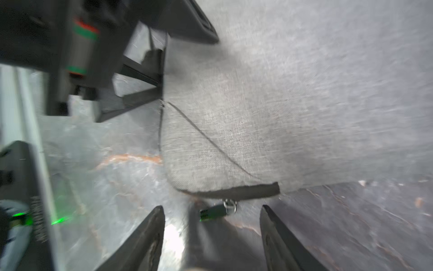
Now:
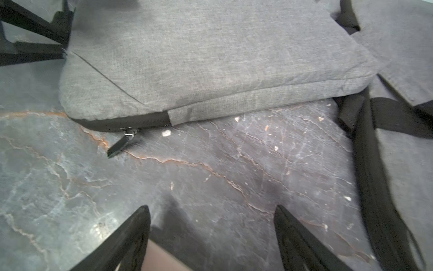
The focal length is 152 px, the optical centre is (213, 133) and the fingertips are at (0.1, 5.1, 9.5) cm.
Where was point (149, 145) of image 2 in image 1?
[244, 209]
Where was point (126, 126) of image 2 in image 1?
[228, 198]
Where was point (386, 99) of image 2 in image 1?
out of view
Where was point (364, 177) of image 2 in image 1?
out of view
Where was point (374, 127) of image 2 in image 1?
out of view
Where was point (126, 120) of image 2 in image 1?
[229, 191]
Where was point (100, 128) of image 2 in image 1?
[198, 195]
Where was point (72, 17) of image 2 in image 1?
[164, 59]
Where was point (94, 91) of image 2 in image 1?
[197, 158]
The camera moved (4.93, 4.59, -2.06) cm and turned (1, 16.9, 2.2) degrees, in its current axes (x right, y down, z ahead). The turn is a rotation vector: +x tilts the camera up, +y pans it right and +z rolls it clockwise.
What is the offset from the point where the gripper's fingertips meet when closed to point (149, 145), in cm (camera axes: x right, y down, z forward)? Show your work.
Match in image 1: (244, 209)
Lens distortion: small
Corrected for the turn = (244, 209) rotated by (-1, -16.9, -2.2) degrees = (202, 211)
Disparity in y = 211 - 145 = 66 px
Pixels from centre = 211 - 133 = 78 px
Depth = (focal length * move down - pixels from centre * move ahead) / disparity = (152 * 4.59 - 78 * (-2.06)) / 66 = (697.68 - (-160.68)) / 66 = 858.36 / 66 = 13.0 cm
Right of the camera = (x - centre x) * depth / focal length = (149 - 213) * 13.0 / 152 = -5.5 cm
Down from the camera = (y - centre y) * depth / focal length = (145 - 133) * 13.0 / 152 = 1.0 cm
Offset = (right, down, depth) - fingertips = (-5.5, 1.0, 13.0) - (0.1, 5.1, 9.5) = (-5.6, -4.1, 3.5) cm
Is that point where the fingertips would close? no
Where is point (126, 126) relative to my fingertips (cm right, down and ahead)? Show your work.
Match in image 1: (228, 198)
Lens distortion: small
Corrected for the turn = (228, 198) rotated by (-1, -16.9, -2.2) degrees = (185, 202)
Disparity in y = 202 - 126 = 76 px
Pixels from centre = 202 - 133 = 69 px
Depth = (focal length * move down - pixels from centre * move ahead) / disparity = (152 * 4.59 - 69 * (-2.06)) / 76 = (697.68 - (-142.14)) / 76 = 839.82 / 76 = 11.1 cm
Right of the camera = (x - centre x) * depth / focal length = (126 - 213) * 11.1 / 152 = -6.4 cm
Down from the camera = (y - centre y) * depth / focal length = (126 - 133) * 11.1 / 152 = -0.5 cm
Offset = (right, down, depth) - fingertips = (-6.4, -0.5, 11.1) - (0.1, 5.1, 9.5) = (-6.5, -5.6, 1.6) cm
Is that point where the fingertips would close? no
